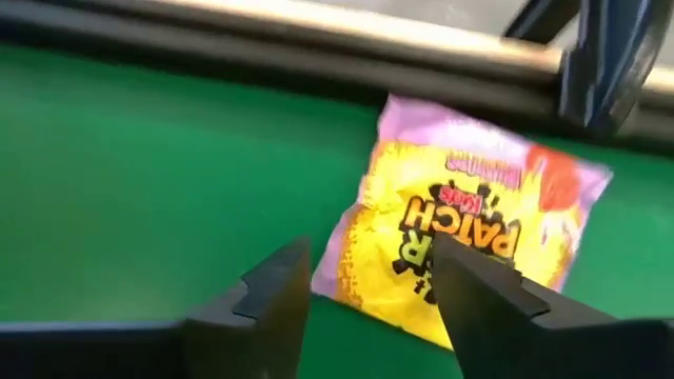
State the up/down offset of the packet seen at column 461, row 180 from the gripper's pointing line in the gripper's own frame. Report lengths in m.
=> up: 0.017
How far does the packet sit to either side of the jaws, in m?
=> right: 0.031
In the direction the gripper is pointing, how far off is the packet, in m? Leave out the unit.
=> 0.016
